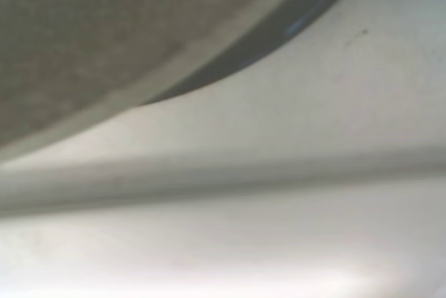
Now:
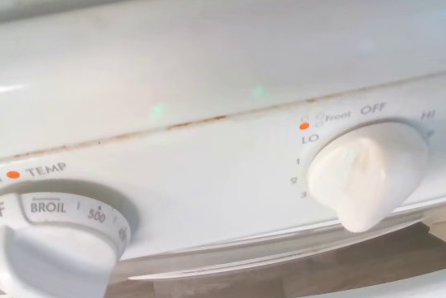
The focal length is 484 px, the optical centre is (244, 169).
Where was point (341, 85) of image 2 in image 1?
out of view
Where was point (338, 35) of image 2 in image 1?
[390, 280]
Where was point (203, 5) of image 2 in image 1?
[194, 230]
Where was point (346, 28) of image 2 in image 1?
[403, 273]
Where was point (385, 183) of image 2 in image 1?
out of view
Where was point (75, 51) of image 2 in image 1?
[2, 284]
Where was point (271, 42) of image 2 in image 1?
[289, 285]
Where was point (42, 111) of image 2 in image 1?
out of view
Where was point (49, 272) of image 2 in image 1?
out of view
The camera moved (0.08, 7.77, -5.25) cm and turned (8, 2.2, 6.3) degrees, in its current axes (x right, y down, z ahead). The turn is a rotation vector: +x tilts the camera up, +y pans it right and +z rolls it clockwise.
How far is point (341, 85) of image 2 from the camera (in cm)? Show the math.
Same point in image 1: out of view, so can't triangulate
Depth by eye ≈ 16.8 cm
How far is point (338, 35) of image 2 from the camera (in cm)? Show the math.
Same point in image 1: (390, 280)
Lens distortion: small
With the camera's turn undone = (390, 280) rotated by (-8, -2.2, -6.3) degrees = (391, 336)
Shift in y = 336 - 35 = 301 px
Pixels from centre = 336 - 169 = 167 px
Depth = (focal length * move down - pixels from centre * move ahead) / shift = (484 * 7.77 - 167 * (-5.25)) / 301 = (3760.68 - (-876.75)) / 301 = 4637.43 / 301 = 15.4 cm
